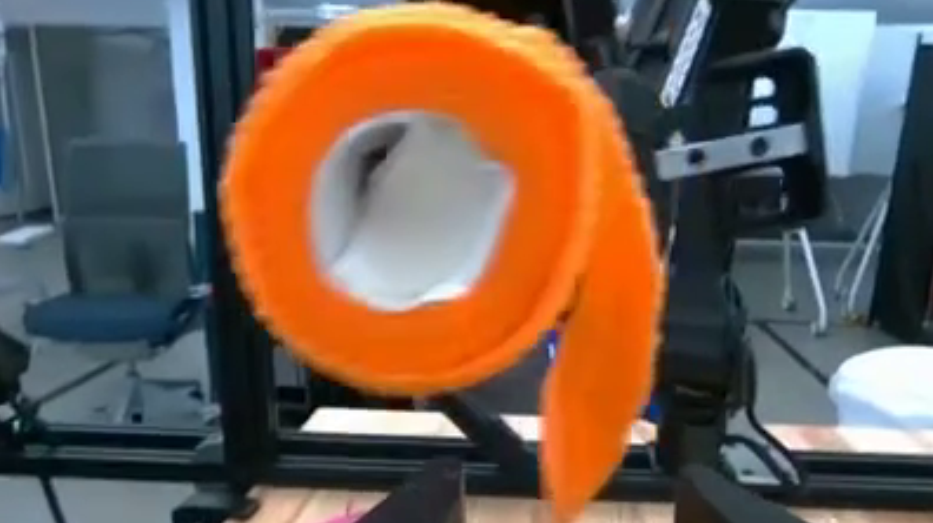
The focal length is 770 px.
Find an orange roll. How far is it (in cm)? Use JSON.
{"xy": [495, 194], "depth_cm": 8.5}
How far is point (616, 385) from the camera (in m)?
0.11
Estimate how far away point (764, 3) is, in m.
0.50
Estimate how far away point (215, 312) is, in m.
0.57
